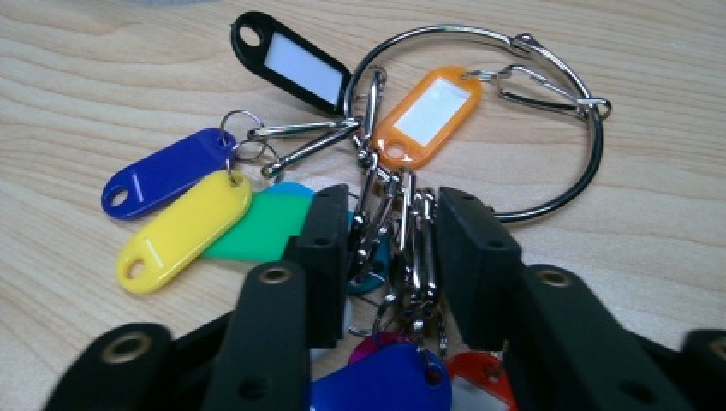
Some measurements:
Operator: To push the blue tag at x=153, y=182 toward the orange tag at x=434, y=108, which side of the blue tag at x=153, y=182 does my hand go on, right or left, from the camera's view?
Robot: left
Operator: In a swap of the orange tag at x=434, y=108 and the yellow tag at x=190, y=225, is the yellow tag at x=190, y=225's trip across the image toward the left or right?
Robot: right
